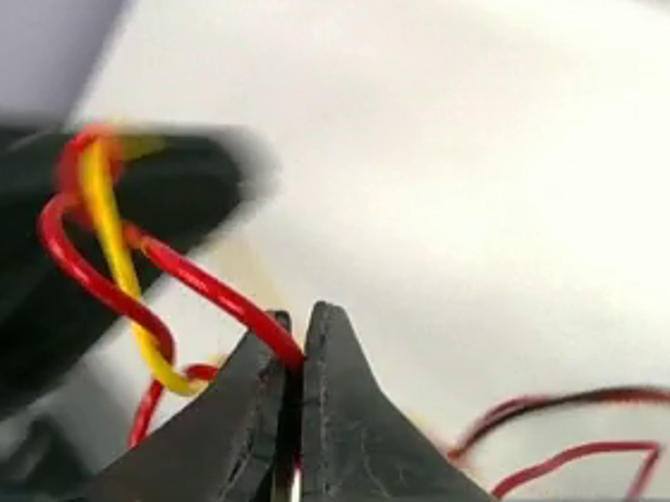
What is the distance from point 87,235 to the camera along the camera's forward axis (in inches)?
8.39

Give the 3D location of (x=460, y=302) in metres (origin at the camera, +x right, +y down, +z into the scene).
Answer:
(0.063, 0.025, 0.474)

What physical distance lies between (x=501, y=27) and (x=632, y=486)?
23.9 cm

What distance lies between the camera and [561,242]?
0.444 metres

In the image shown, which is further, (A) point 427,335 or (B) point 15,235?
(A) point 427,335

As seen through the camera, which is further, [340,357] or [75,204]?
[75,204]

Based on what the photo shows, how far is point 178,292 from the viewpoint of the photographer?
62.2cm

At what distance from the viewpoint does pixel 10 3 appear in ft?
2.396

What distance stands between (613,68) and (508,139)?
0.063 meters

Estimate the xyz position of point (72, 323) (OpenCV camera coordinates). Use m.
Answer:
(-0.063, 0.017, 0.229)

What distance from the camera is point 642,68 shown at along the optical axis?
0.435 metres

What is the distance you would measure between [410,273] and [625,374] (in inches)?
5.12

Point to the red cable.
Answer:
[130,307]

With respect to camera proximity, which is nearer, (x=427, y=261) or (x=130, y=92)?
(x=427, y=261)

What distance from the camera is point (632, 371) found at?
0.408 metres

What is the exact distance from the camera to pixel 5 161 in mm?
218

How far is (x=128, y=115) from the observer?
70.3cm

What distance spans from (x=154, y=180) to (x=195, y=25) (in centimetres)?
48.7
